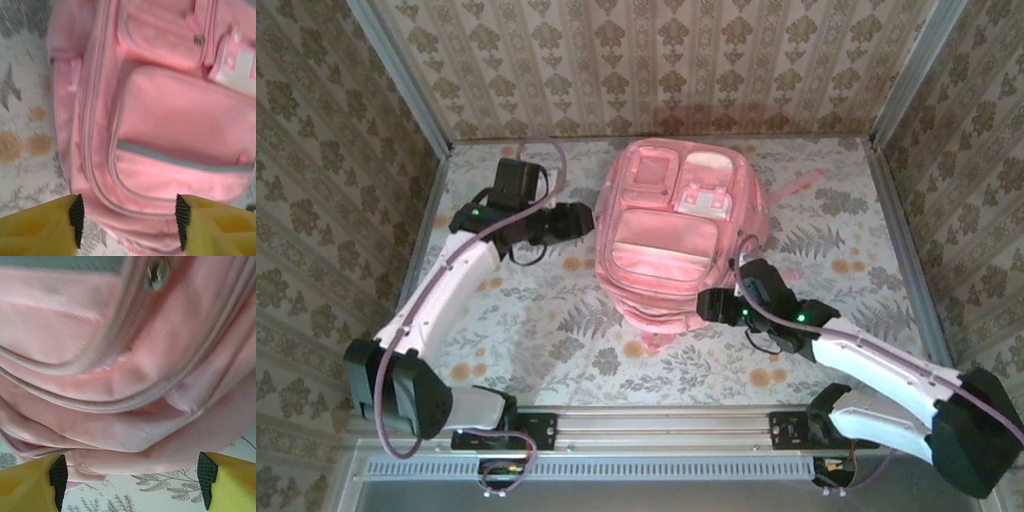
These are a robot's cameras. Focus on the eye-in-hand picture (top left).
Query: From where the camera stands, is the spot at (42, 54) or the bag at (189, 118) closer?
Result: The bag at (189, 118).
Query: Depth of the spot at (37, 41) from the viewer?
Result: 28.0 centimetres.
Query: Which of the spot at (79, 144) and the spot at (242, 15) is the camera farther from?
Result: The spot at (242, 15).
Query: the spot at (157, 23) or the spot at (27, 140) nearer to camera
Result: The spot at (157, 23).
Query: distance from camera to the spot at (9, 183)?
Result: 24.9 centimetres.
